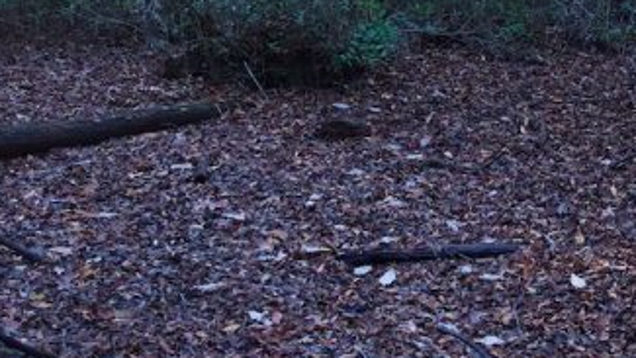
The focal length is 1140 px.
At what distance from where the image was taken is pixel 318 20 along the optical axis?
7995mm

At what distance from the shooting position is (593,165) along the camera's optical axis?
7107 millimetres

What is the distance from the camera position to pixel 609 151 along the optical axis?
24.1 ft

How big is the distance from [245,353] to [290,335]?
24 centimetres

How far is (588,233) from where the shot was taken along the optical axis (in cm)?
608

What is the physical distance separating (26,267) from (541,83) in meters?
4.81

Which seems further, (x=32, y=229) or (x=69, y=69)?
(x=69, y=69)

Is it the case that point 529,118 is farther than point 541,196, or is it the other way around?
point 529,118

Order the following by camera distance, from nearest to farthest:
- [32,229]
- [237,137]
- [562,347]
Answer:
[562,347] < [32,229] < [237,137]

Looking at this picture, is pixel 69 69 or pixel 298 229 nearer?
pixel 298 229

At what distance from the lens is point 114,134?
24.0 feet

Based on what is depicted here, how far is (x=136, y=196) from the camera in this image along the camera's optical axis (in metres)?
6.47

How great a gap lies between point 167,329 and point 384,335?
0.94 meters

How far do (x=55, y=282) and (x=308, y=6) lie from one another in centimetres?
332

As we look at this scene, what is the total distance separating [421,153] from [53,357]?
10.8 feet

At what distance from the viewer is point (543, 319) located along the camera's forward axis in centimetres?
508

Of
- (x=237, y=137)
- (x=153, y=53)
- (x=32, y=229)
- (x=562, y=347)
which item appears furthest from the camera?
(x=153, y=53)

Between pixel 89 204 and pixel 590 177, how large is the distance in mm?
2986

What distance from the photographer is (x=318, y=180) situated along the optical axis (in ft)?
22.4

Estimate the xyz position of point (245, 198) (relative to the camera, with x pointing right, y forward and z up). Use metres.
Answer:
(-0.41, 6.53, -0.11)

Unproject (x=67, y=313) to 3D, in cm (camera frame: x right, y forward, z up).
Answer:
(-108, 506, -58)

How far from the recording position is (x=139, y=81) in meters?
8.37

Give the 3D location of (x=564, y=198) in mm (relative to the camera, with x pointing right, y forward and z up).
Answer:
(1449, 6606, -116)
